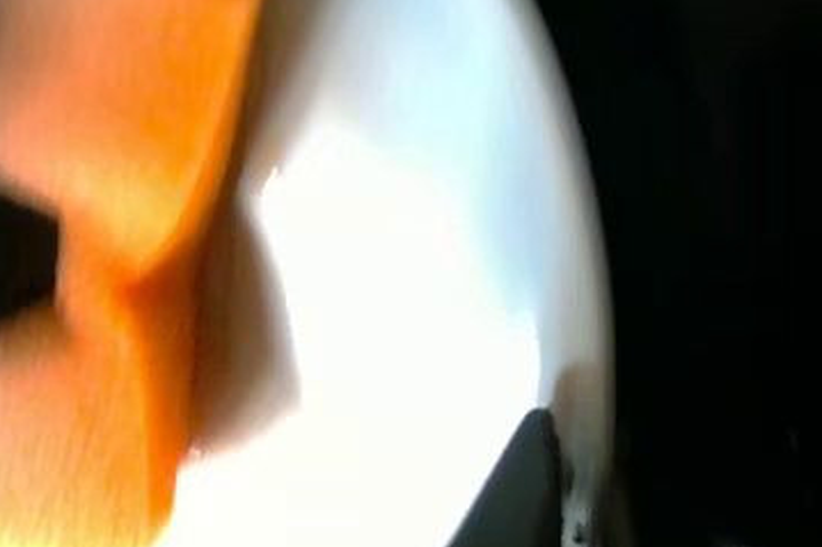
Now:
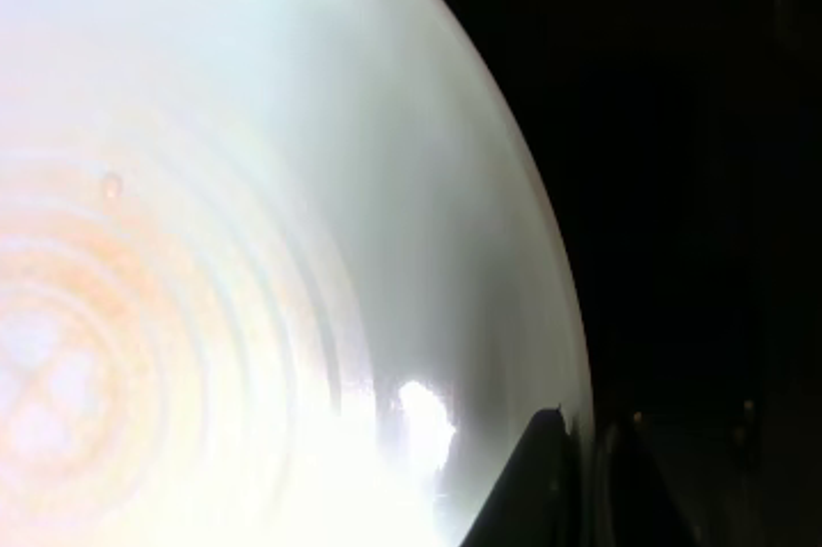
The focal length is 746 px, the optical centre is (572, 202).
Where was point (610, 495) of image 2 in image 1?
on the gripper
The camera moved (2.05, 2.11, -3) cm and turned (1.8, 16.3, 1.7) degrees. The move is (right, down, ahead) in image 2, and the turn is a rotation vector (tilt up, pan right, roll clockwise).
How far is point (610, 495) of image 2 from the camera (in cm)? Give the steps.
Match in image 1: it moves with the camera, so can't triangulate
Depth by eye: about 7.1 cm
